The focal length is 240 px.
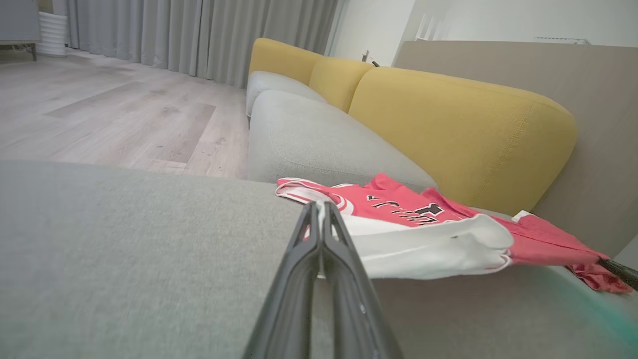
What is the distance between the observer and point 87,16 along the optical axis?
2.479 m

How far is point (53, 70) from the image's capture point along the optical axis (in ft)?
5.662

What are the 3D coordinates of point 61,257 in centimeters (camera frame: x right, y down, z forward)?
(-19.3, 5.1, 17.3)

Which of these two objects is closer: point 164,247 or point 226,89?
point 164,247

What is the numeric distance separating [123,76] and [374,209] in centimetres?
274.5

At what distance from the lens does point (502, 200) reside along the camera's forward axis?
0.734 metres

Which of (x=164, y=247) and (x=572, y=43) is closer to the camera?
(x=164, y=247)

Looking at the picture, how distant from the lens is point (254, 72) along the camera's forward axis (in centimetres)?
240.7

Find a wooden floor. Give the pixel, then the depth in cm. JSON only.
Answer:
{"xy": [99, 109], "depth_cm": 133.8}

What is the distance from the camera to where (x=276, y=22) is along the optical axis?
3017 mm

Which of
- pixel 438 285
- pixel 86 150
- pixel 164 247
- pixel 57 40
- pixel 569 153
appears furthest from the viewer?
pixel 57 40

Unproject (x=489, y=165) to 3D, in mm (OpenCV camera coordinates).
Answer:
(494, -70, 695)

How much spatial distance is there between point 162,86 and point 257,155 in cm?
209.8

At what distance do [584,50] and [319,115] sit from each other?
93.1 centimetres

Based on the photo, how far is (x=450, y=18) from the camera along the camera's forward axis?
1.644 meters

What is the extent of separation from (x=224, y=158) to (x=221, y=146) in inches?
6.38

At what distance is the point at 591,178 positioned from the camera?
2.251ft

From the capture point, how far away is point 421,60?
4.900ft
